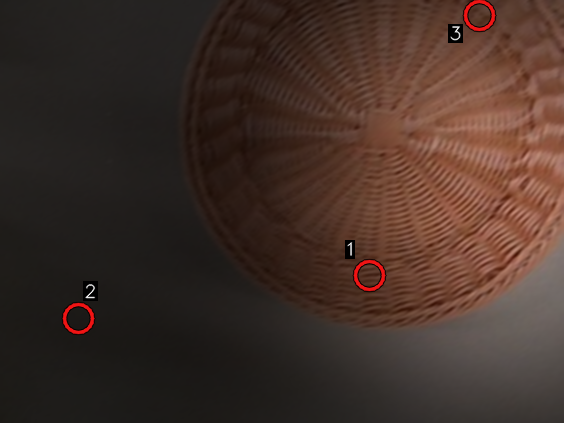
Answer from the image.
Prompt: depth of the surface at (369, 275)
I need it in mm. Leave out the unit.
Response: 576

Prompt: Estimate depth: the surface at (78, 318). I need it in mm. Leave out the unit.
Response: 641

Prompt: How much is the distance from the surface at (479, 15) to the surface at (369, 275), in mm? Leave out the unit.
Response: 211

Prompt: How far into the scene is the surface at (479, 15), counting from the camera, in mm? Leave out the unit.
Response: 520

